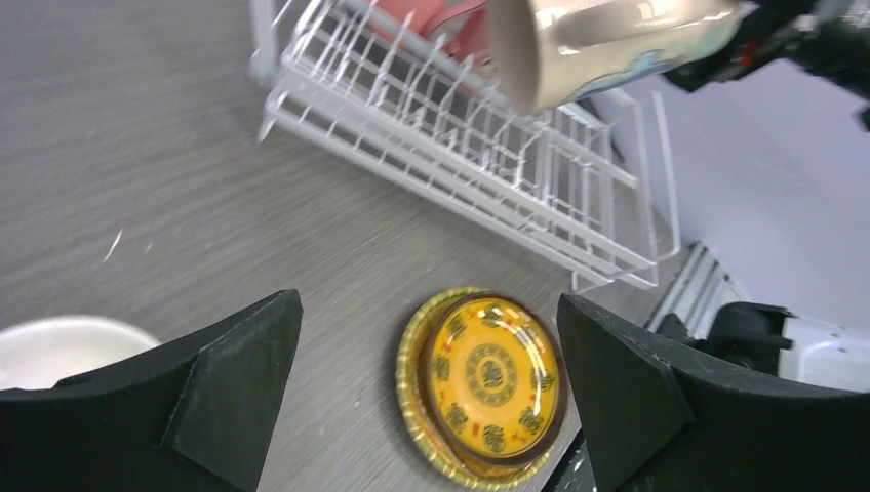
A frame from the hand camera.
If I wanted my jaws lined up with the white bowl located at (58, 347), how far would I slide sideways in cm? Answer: 20.5 cm left.
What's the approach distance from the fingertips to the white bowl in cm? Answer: ~3.2 cm.
